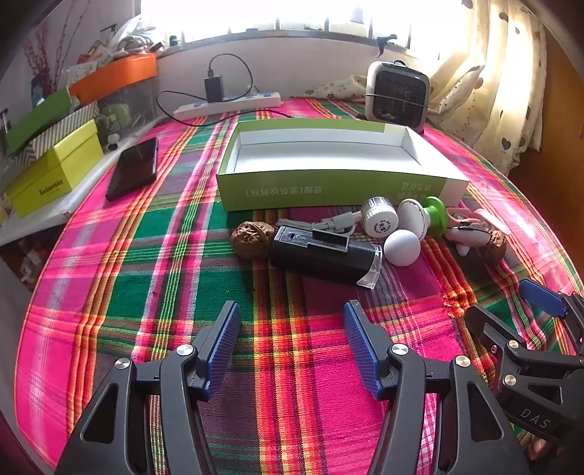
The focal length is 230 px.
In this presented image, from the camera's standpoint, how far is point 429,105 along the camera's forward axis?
0.48m

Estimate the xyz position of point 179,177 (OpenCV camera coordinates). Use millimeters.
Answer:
(-130, -83, 229)

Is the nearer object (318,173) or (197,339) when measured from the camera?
(197,339)

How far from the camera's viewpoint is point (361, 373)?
3.23 inches

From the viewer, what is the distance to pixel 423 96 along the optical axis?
0.910 ft

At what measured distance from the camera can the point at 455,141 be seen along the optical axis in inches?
14.68

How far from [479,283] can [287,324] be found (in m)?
0.15

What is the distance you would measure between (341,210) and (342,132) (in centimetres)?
15.4

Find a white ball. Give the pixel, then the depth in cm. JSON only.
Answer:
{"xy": [402, 247], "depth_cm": 13.4}

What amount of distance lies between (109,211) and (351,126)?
0.32 meters

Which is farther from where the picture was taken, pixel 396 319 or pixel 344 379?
pixel 396 319

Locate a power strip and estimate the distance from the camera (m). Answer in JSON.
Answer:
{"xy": [226, 104], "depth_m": 0.418}

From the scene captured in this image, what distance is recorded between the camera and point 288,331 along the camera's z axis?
0.12 meters

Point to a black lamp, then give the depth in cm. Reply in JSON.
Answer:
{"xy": [321, 256], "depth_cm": 12.9}

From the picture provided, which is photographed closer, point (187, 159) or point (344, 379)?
point (344, 379)

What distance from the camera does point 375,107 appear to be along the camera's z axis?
0.33 metres

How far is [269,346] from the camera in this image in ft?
0.36

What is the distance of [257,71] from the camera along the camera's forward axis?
484 mm

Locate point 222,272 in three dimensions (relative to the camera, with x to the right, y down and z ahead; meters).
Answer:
(-0.046, 0.016, 0.143)

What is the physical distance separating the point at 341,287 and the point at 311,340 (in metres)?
0.04

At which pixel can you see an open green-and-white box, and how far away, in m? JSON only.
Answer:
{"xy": [329, 190], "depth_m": 0.173}

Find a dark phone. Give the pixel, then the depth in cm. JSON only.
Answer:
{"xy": [133, 168], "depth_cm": 23.8}

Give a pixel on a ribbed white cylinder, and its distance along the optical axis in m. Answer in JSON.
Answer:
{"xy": [380, 217], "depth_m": 0.149}
